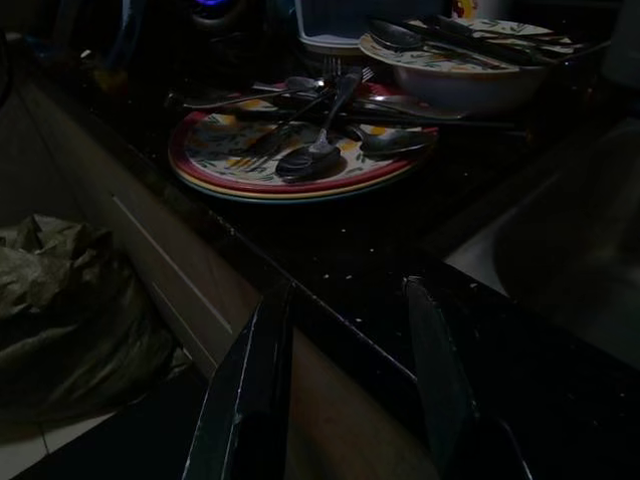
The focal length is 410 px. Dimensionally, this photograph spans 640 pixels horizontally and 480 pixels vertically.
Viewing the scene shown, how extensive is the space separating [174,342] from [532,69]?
1.104 metres

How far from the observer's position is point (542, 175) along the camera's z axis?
0.333 m

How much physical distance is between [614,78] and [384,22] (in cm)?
25.3

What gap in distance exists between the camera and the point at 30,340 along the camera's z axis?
0.928m

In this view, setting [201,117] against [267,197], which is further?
[201,117]

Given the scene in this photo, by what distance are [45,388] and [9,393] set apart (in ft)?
0.231

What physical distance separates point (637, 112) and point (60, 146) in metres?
1.014

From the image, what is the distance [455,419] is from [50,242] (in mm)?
1129

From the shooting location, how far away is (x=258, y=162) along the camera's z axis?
0.983 feet

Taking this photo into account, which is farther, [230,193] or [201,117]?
[201,117]

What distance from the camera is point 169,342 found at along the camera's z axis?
115.3 cm

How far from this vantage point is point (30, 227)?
3.238 feet

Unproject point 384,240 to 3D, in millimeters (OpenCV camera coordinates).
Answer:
(39, 0, 244)

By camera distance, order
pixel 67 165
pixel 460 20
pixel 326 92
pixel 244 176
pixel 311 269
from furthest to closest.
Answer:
pixel 67 165, pixel 460 20, pixel 326 92, pixel 244 176, pixel 311 269

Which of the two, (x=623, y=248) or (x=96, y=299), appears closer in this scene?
(x=623, y=248)

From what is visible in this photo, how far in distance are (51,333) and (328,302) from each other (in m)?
1.005

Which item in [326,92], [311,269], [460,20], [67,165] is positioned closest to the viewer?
[311,269]

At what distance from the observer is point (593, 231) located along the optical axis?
1.501 ft

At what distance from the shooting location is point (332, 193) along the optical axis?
24.3cm

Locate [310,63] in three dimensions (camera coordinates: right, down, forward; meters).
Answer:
(-0.013, -0.252, 0.570)

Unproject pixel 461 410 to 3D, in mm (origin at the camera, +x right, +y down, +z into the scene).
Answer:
(24, 29, 69)

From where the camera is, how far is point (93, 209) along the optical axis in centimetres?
107.8

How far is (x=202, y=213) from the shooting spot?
0.962 feet
